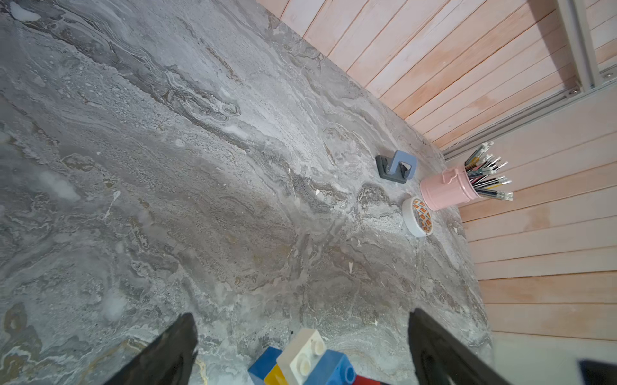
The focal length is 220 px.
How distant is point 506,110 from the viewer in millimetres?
690

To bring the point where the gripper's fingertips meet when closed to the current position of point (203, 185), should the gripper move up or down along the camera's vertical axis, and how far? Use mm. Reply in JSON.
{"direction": "up", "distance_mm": 63}

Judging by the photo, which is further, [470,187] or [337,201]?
[470,187]

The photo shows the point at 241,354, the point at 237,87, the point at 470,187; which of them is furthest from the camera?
the point at 470,187

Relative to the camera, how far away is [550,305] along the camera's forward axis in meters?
0.560

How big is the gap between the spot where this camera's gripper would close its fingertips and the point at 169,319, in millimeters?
181

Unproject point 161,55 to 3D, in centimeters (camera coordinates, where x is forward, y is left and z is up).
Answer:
(29.2, 19.1, 18.0)

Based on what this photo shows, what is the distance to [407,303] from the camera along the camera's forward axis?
0.415m

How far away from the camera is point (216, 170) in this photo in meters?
0.282

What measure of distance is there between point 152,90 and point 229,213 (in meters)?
0.173

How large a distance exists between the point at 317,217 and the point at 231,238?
146mm

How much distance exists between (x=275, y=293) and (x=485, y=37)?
2.338 ft

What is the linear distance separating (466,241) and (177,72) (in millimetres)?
837

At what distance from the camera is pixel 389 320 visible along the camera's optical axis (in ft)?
1.223

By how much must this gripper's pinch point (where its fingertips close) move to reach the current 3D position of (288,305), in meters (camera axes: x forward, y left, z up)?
(0.183, 0.019, -0.080)

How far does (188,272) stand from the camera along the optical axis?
22.9cm

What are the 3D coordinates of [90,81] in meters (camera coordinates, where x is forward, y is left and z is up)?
(0.235, 0.231, 0.119)

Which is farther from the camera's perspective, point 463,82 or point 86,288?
point 463,82

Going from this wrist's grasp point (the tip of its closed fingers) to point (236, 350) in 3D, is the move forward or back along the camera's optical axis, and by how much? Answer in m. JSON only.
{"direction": "forward", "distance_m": 0.135}

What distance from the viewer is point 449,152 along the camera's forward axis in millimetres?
819

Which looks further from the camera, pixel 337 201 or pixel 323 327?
pixel 337 201

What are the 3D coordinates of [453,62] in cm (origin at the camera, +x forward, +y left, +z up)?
(56.6, -39.4, 33.1)

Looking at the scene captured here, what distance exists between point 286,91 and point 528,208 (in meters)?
0.770

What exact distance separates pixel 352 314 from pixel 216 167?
28.3 centimetres

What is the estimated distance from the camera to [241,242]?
0.271 m

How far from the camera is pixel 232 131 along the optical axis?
31.6 cm

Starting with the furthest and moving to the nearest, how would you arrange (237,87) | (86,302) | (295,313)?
(237,87) > (295,313) > (86,302)
